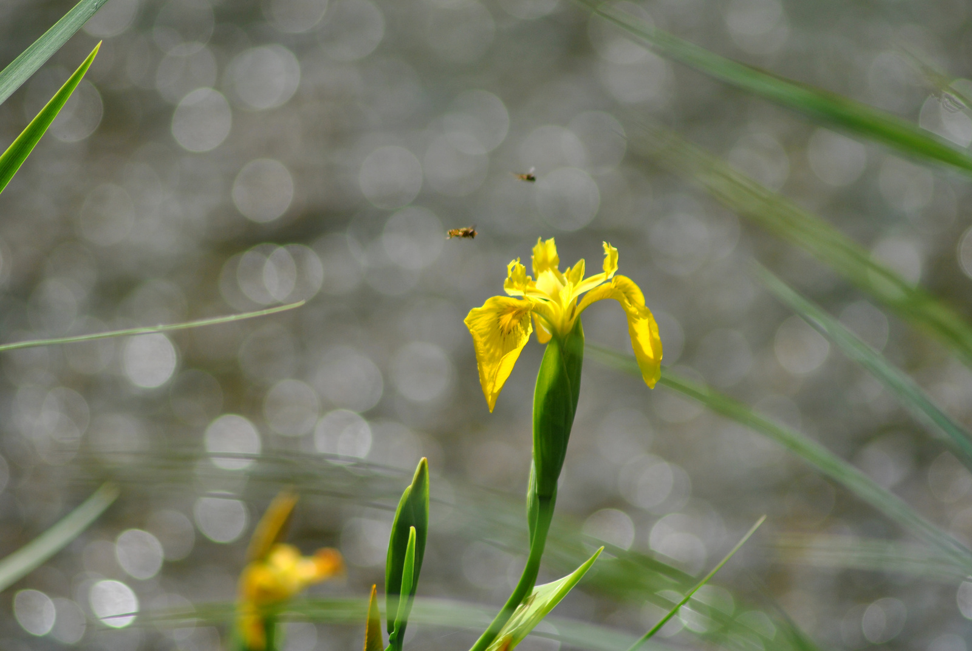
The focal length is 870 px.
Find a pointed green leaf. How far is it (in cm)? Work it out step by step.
Location: (403, 535)
Edge pixels: (389, 633), (424, 458)
Size in the image = √((424 - 389)² + (633 - 458)²) = 178 px
Real size ≈ 7.5 cm
Depth = focal length × real size / size in the image = 870 × 7.5 / 178 = 36.7 cm
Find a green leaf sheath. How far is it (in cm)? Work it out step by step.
Location: (556, 406)
Edge pixels: (542, 496), (578, 319)
Size in the image = √((578 - 542)² + (496 - 319)²) = 181 px
Real size ≈ 7.8 cm
Depth = focal length × real size / size in the image = 870 × 7.8 / 181 = 37.5 cm
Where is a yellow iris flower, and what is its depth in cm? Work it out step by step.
Location: (555, 313)
Edge pixels: (468, 327), (643, 299)
Size in the image = √((643 - 468)² + (327 - 299)²) = 177 px
Real size ≈ 7.8 cm
Depth = focal length × real size / size in the image = 870 × 7.8 / 177 = 38.3 cm
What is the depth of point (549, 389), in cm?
37.6
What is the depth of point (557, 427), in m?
0.37
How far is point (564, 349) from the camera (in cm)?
38.1
